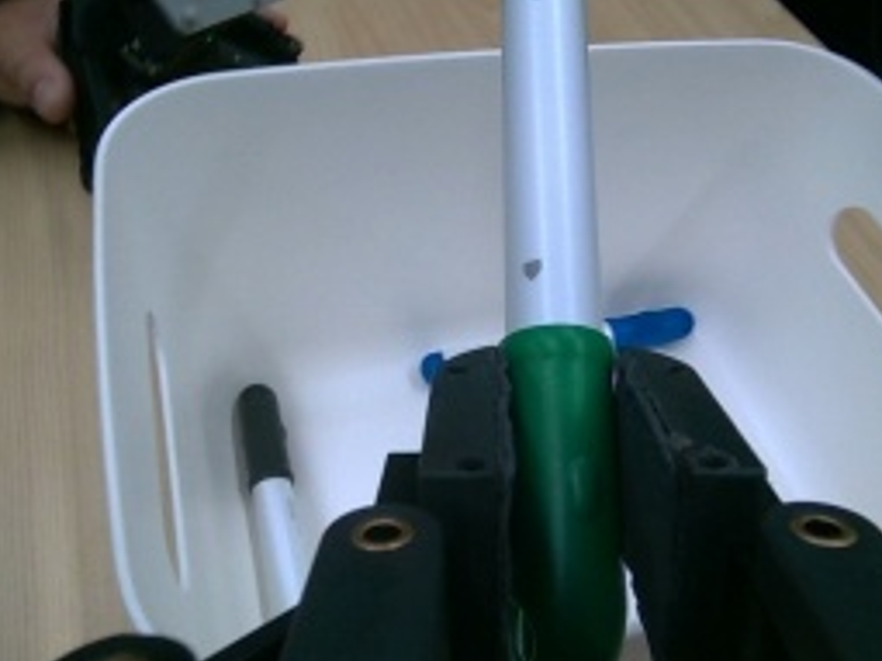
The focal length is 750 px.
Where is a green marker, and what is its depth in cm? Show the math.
Location: (551, 237)
Opposite edges: (509, 321), (599, 318)
Apparent size = √((599 - 509)² + (321 - 318)²) = 90 px
Physical size ≈ 1.3 cm
Distance = focal length · physical size / apparent size = 750 · 1.3 / 90 = 10.8 cm
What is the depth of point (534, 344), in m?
0.101
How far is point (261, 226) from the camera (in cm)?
26.1
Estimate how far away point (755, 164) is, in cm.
30.6
